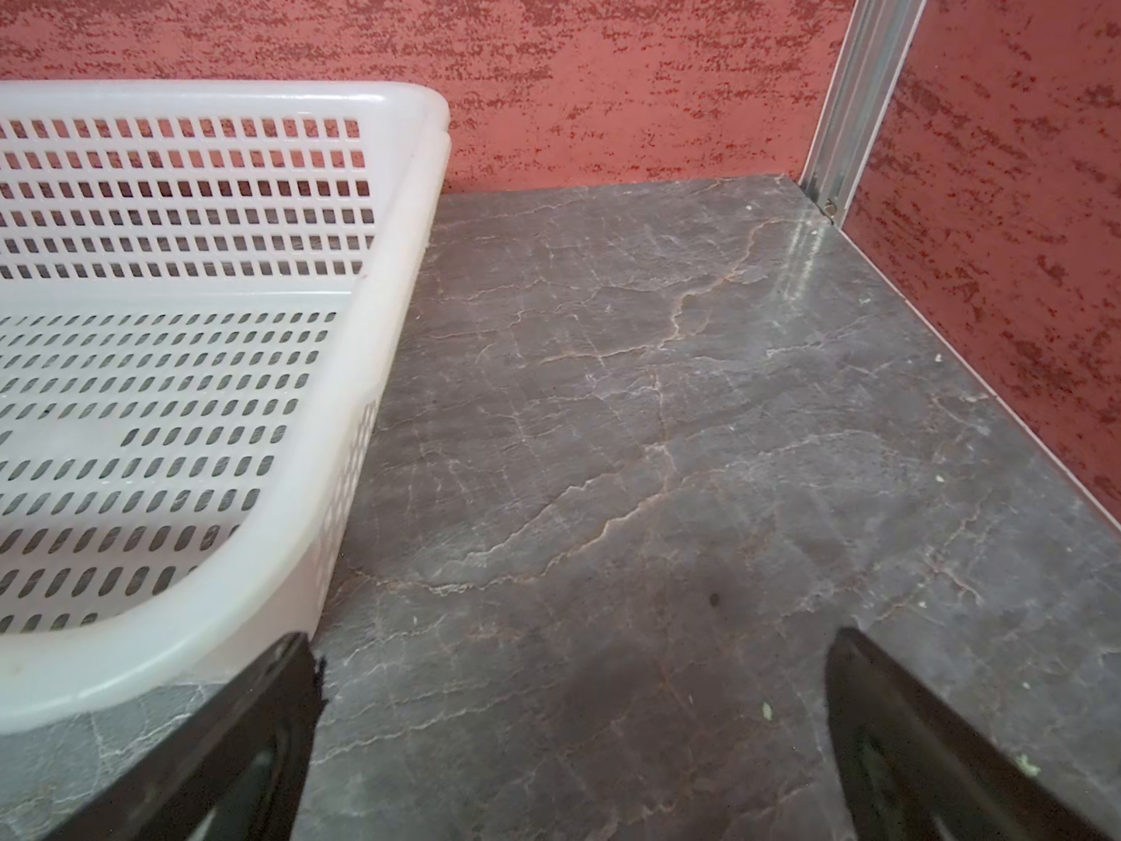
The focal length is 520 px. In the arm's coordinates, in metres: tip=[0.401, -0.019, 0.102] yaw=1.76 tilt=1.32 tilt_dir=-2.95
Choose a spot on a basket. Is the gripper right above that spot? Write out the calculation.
Basket: at (124, 263)
Going straight down, the gripper lands at: (570, 797)
Gap right in the image ≈ -0.250 m
Gap up in the image ≈ 0.217 m
Image right, in the arm's axes = (cos(yaw), sin(yaw)) = (cos(1.76), sin(1.76)) = (-0.188, 0.982)
Image up, in the arm's axes = (-sin(yaw), cos(yaw)) = (-0.982, -0.188)
Move = gap right * image right + gap up * image up = -0.250 * (-0.188, 0.982) + 0.217 * (-0.982, -0.188) = (-0.166, -0.286) m
Target = tip + move = (0.401, -0.019) + (-0.166, -0.286) = (0.235, -0.305) m
Length of the move = sqrt((-0.166)^2 + (-0.286)^2) = 0.331 m
Lined up (within 0.02 m)? 0.331 >= 0.02, so no
